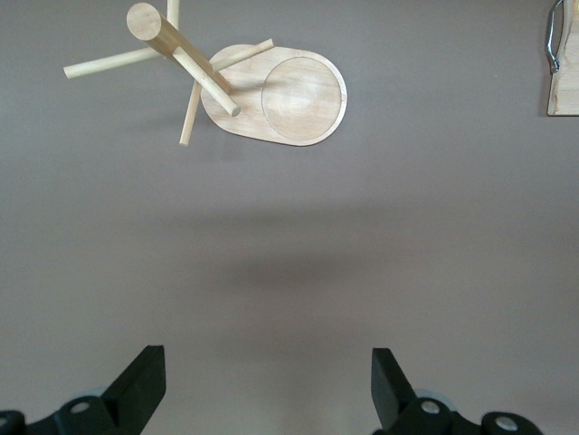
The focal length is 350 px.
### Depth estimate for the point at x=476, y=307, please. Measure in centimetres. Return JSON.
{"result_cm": 59.7}

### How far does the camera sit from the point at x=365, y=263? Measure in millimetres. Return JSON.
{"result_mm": 578}

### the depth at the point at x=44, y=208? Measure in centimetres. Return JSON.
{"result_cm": 55.4}

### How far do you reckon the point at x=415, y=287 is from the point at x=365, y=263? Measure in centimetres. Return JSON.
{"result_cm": 9.7}

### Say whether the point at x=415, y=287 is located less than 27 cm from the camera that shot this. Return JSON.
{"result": false}

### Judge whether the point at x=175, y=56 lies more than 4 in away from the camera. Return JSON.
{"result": true}

